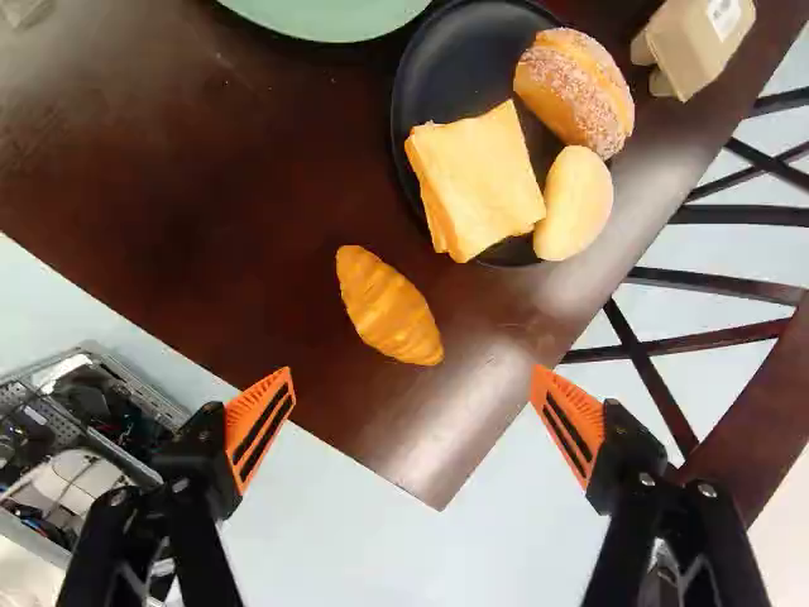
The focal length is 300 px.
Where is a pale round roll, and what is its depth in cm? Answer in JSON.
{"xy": [579, 180], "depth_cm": 28.9}
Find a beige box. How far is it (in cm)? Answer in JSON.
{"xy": [692, 37], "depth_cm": 29.6}
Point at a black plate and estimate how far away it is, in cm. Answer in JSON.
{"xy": [459, 60], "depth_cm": 28.0}
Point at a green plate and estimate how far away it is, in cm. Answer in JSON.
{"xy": [310, 19], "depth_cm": 23.5}
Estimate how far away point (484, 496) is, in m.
1.37
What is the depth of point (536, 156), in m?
0.32
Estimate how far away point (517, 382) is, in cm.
36.7
